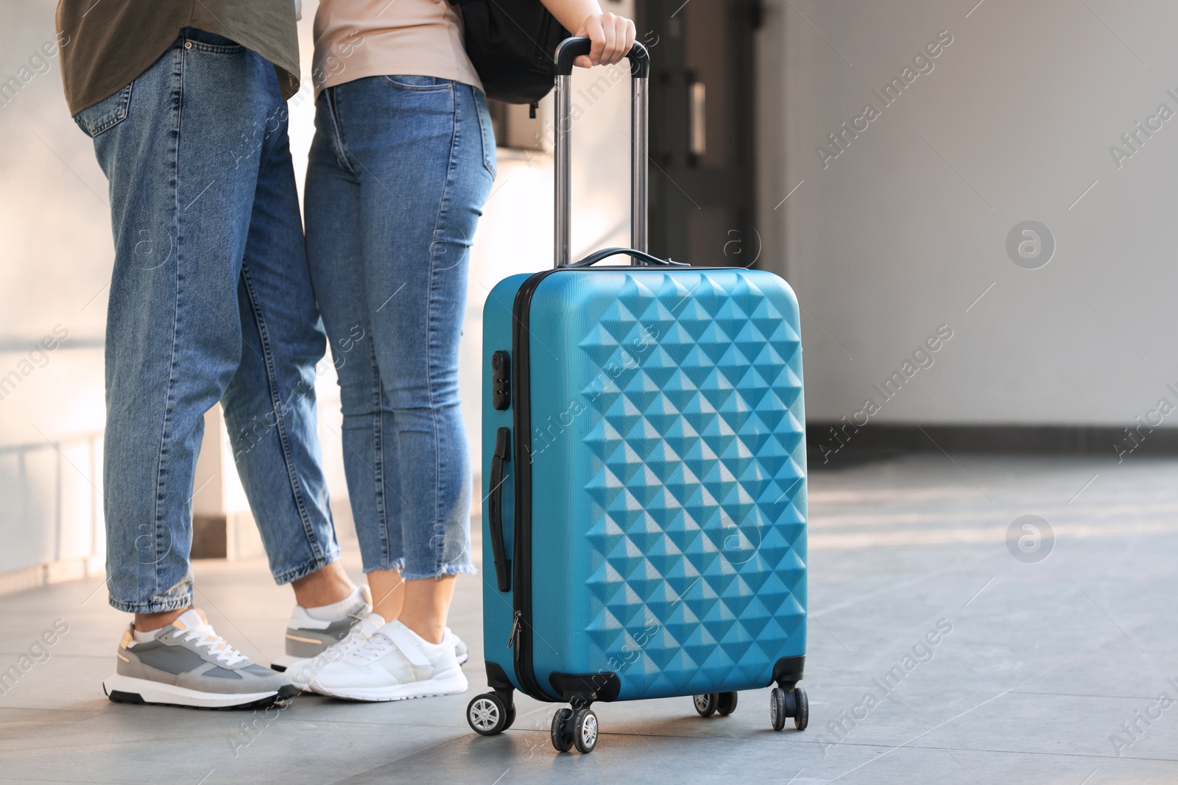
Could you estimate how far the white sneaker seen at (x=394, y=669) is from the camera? 9.8 feet
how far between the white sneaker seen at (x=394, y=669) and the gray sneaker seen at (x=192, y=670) 1.0 feet
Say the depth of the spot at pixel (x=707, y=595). 8.8 feet
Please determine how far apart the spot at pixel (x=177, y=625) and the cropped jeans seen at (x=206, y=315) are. 1.6 feet
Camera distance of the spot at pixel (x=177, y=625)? 9.7 feet
